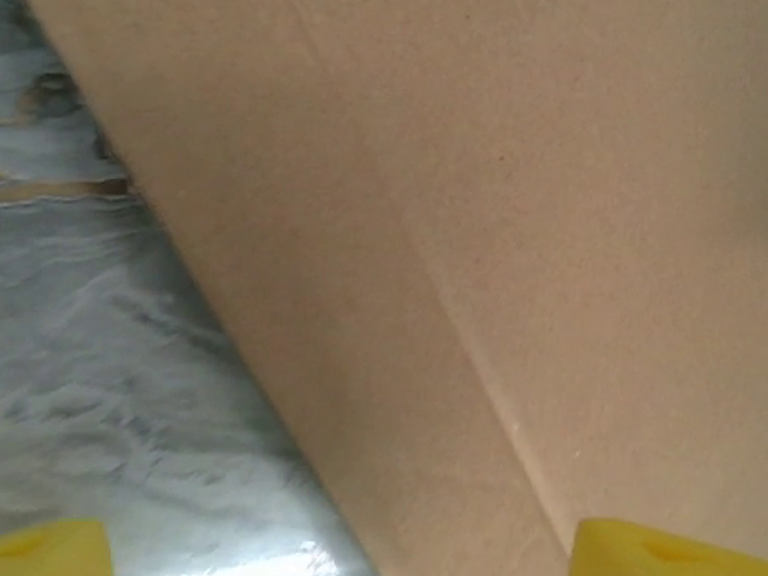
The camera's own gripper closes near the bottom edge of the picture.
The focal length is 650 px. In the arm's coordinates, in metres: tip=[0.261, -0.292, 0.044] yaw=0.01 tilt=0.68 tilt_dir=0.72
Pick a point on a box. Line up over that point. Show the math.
Box: at (494, 176)
Spot straight below the gripper: (258, 501)
Error right in the image: about 0.055 m
Error up in the image: about 0.063 m
Image right, in the arm's axes = (cos(yaw), sin(yaw)) = (cos(0.01), sin(0.01)) = (1.000, 0.010)
Image up, in the arm's axes = (-sin(yaw), cos(yaw)) = (-0.010, 1.000)
Move = error right * image right + error up * image up = 0.055 * (1.000, 0.010) + 0.063 * (-0.010, 1.000) = (0.054, 0.064) m
Target = tip + move = (0.261, -0.292) + (0.054, 0.064) = (0.315, -0.228) m
Length of the move = sqrt(0.054^2 + 0.064^2) = 0.084 m
Lined up before moving (within 0.02 m)? 0.084 >= 0.02, so no
